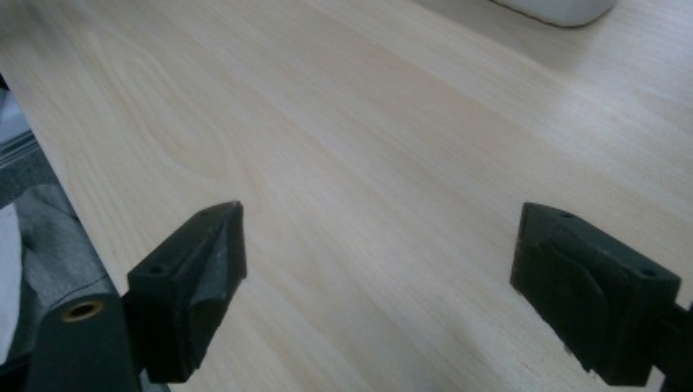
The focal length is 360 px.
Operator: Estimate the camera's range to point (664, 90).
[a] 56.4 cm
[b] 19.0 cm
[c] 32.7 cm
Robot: [b]
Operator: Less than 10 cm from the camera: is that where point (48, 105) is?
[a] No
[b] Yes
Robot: [a]
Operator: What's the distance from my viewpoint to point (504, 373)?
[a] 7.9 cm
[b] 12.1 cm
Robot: [b]
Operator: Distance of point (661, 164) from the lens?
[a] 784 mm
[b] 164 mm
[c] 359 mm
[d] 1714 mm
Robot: [b]
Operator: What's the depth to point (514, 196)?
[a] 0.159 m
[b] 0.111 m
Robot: [a]
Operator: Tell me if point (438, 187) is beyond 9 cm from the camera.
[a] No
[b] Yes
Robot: [b]
